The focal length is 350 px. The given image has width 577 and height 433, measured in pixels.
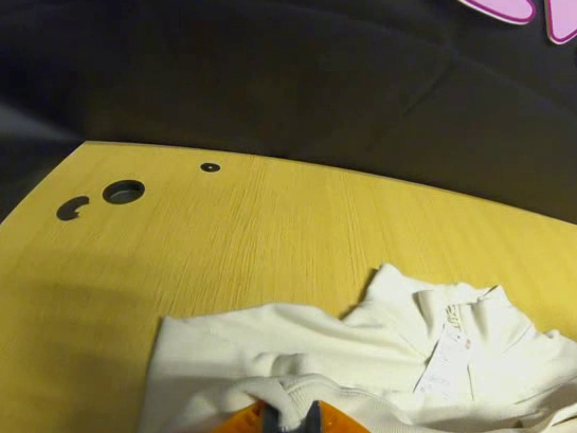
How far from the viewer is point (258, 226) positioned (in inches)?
15.47

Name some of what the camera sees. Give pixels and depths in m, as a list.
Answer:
- table (43, 345): 0.214 m

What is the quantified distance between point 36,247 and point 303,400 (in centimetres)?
33.7

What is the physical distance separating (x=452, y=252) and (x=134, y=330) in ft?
1.26

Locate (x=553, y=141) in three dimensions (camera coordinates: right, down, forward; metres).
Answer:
(0.389, -0.144, 0.381)

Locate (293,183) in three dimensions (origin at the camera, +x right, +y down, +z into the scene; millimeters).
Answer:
(7, -51, 462)

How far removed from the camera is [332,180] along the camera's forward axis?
48.3cm

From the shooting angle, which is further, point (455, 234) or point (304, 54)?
point (455, 234)

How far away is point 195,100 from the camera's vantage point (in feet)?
1.29

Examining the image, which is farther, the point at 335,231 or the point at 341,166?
the point at 341,166

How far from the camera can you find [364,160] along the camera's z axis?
47.6 centimetres

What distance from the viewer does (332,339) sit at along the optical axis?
0.903 feet

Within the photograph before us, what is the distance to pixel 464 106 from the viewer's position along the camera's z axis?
0.37 m

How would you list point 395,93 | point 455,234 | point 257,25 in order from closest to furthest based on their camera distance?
point 257,25
point 395,93
point 455,234

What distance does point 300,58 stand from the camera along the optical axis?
34.3 centimetres

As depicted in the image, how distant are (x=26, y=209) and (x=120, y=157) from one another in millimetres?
165

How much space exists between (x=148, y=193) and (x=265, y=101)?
0.634ft

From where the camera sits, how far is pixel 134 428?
7.06 inches
